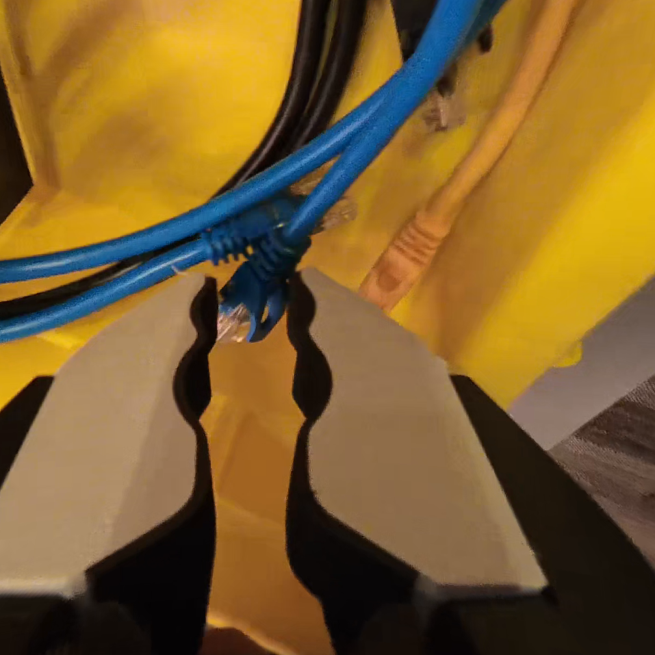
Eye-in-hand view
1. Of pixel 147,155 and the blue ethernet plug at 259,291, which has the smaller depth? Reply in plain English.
The closer one is the blue ethernet plug at 259,291.
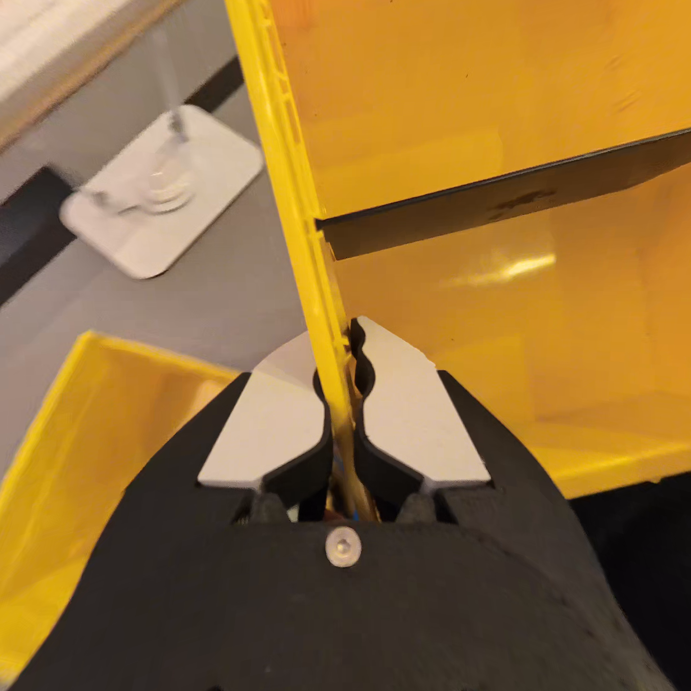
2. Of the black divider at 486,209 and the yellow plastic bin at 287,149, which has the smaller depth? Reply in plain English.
The closer one is the yellow plastic bin.
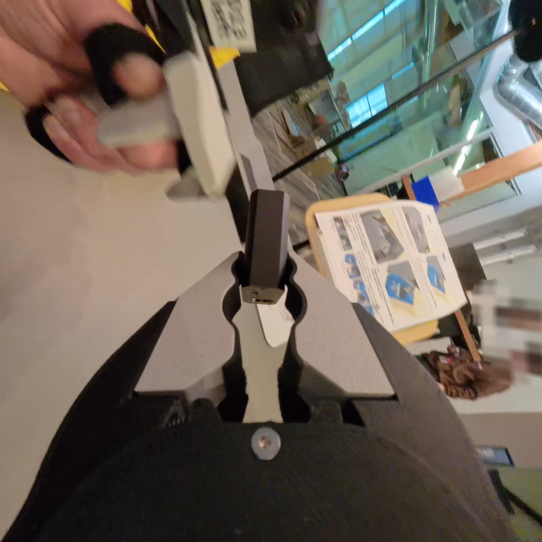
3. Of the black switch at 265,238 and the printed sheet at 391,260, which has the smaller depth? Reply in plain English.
The closer one is the black switch.
